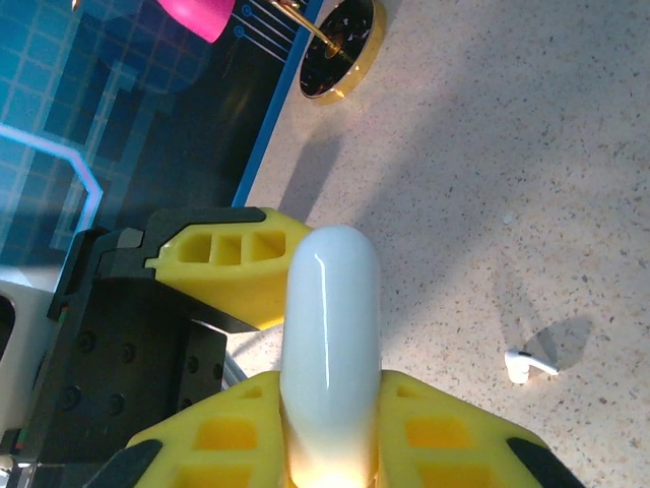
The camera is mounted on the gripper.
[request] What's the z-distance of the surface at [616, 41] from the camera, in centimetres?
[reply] Approximately 28.1 cm
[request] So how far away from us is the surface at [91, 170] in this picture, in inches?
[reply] Approximately 23.8 in
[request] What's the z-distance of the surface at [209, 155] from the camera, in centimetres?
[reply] Approximately 69.7 cm
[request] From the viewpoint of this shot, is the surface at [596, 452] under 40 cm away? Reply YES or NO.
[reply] YES
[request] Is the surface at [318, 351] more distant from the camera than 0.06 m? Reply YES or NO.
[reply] YES
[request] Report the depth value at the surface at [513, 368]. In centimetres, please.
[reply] Approximately 26.4 cm
